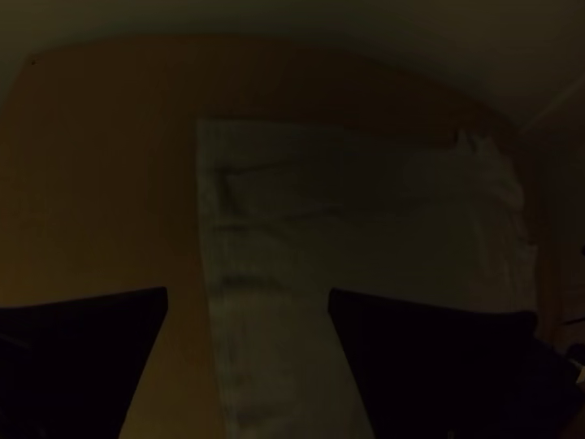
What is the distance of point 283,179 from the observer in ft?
0.951

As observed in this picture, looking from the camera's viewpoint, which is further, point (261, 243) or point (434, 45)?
point (434, 45)

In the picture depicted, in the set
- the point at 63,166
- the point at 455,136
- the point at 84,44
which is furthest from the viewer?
the point at 455,136

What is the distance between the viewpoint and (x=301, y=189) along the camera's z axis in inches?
11.52

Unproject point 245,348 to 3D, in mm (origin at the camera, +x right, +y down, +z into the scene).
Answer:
(-38, 112, 224)

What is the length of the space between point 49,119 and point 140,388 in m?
0.314

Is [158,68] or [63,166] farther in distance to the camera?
[158,68]

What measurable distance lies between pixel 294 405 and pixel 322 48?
49.4 cm

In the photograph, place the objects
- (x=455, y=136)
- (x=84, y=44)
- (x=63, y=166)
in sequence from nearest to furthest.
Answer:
(x=63, y=166), (x=84, y=44), (x=455, y=136)

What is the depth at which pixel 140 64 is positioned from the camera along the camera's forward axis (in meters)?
0.285

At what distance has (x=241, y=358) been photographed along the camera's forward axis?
0.721 ft

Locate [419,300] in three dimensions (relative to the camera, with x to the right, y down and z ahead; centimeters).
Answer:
(15.4, 9.4, 30.0)

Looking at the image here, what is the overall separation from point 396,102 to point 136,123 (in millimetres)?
387

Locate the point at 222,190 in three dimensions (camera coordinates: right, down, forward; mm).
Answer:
(-67, -28, 264)

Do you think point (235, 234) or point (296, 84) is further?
point (296, 84)

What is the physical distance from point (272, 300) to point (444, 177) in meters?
0.324

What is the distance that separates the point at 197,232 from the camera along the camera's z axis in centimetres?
24.3

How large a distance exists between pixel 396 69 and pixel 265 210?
16.26 inches

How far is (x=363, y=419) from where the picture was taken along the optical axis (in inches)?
9.22

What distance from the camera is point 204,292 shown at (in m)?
0.228

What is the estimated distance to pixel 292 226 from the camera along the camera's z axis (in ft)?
0.904

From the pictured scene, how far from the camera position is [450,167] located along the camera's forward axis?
0.404 m

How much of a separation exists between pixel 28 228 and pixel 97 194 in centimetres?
8.5
